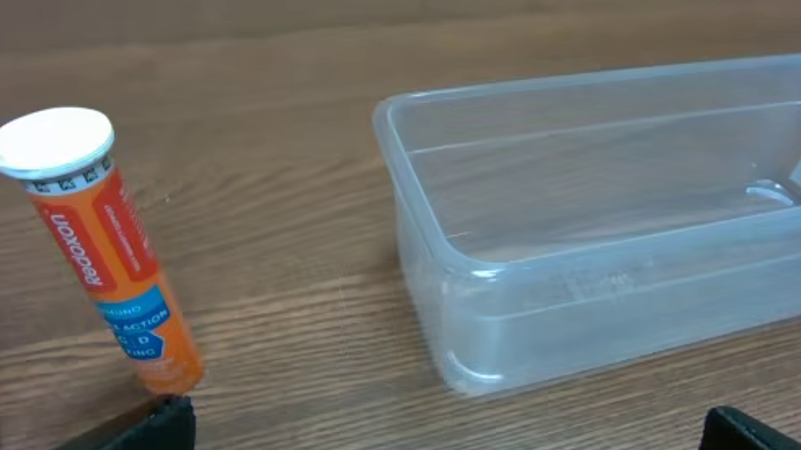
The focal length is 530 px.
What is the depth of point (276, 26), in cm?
56.0
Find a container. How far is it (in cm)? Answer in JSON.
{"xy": [651, 207], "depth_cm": 37.3}
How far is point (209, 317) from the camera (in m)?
0.28
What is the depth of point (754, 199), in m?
0.39
